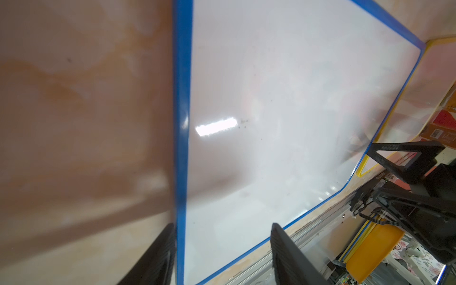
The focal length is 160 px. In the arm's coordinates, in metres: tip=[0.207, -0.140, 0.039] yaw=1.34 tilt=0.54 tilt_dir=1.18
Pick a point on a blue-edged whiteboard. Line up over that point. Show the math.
Blue-edged whiteboard: at (295, 76)
Spot straight below the gripper: (206, 196)
Gap right in the image ~ 0.060 m
Gap up in the image ~ 0.073 m
Image right, in the arm's axes = (cos(yaw), sin(yaw)) = (cos(1.34), sin(1.34)) = (0.229, 0.973)
Image up, in the arm's axes = (-sin(yaw), cos(yaw)) = (-0.973, 0.229)
Move = gap right * image right + gap up * image up = 0.060 * (0.229, 0.973) + 0.073 * (-0.973, 0.229) = (-0.057, 0.075) m
Target = tip + move = (0.207, -0.140) + (-0.057, 0.075) = (0.150, -0.065) m
Distance to move = sqrt((-0.057)**2 + 0.075**2) = 0.094 m
Lined up already (within 0.02 m)? 0.094 >= 0.02, so no
